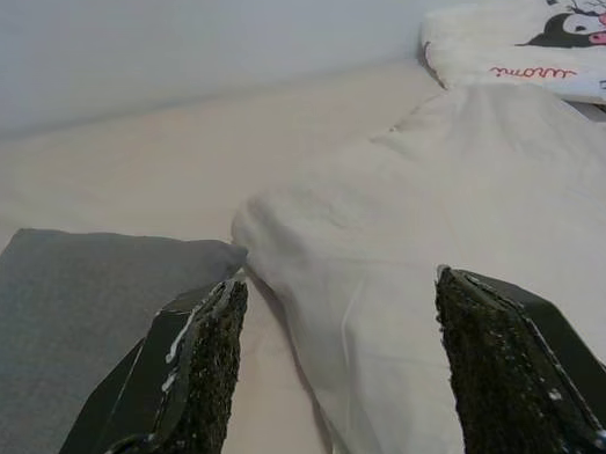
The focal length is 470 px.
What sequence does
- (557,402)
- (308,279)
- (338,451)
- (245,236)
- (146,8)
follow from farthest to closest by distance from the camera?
1. (146,8)
2. (245,236)
3. (308,279)
4. (338,451)
5. (557,402)

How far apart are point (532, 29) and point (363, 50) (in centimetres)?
30.9

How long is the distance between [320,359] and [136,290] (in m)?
0.17

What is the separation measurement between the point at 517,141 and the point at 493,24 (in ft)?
1.95

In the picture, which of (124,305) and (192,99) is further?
(192,99)

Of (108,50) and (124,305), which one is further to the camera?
(108,50)

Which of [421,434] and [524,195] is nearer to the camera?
[421,434]

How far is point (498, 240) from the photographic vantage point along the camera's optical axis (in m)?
0.33

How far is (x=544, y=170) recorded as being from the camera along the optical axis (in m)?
0.38

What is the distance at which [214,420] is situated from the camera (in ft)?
0.27

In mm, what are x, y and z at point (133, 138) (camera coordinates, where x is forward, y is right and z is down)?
(856, -307, -160)

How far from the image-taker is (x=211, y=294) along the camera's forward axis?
9.3 cm

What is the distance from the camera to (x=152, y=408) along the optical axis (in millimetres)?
63

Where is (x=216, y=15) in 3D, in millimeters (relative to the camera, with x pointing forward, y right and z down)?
(861, -157, -381)

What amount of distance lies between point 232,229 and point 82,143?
471 mm

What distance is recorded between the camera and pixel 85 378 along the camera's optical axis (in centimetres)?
34.0

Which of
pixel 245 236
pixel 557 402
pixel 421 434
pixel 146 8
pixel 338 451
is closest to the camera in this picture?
pixel 557 402

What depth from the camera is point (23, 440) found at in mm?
305

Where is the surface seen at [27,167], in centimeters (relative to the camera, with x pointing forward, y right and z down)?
(83.6, -49.3, -10.7)

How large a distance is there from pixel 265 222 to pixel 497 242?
9.35 inches

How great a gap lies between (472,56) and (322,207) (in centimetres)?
57.1

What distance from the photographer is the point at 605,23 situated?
2.844ft

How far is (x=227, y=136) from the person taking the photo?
2.685 feet
